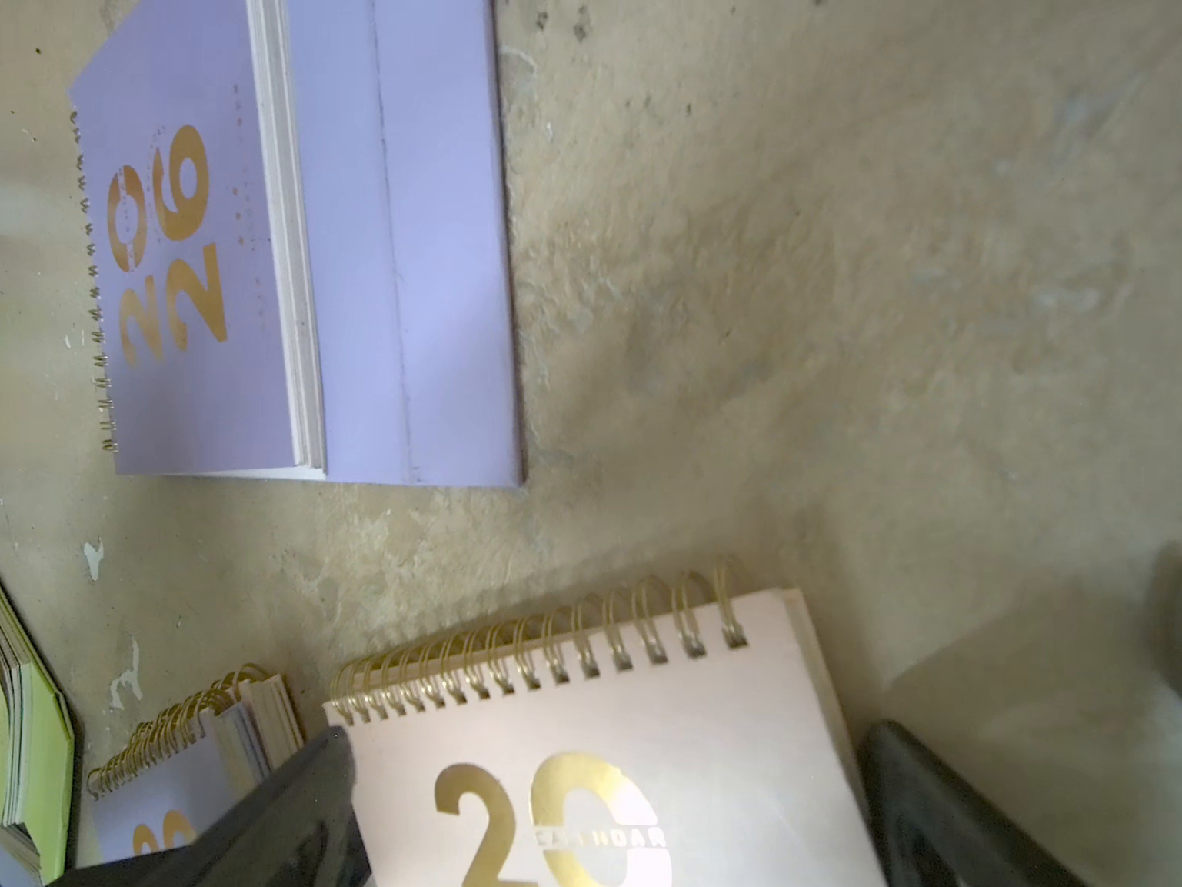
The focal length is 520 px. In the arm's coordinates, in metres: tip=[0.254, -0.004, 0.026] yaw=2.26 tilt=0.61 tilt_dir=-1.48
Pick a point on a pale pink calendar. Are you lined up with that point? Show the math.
Pale pink calendar: at (592, 798)
Spot straight below the gripper: (635, 724)
Gap right in the image: about -0.010 m
Gap up in the image: about -0.019 m
Image right, in the arm's axes = (cos(yaw), sin(yaw)) = (cos(2.26), sin(2.26)) = (-0.636, 0.772)
Image up, in the arm's axes = (-sin(yaw), cos(yaw)) = (-0.772, -0.636)
Move = gap right * image right + gap up * image up = -0.010 * (-0.636, 0.772) + (-0.019) * (-0.772, -0.636) = (0.021, 0.004) m
Goal = tip + move = (0.254, -0.004) + (0.021, 0.004) = (0.275, 0.000) m
Length of the move = sqrt(0.021^2 + 0.004^2) = 0.021 m
Lined up (within 0.02 m)? 0.021 >= 0.02, so no
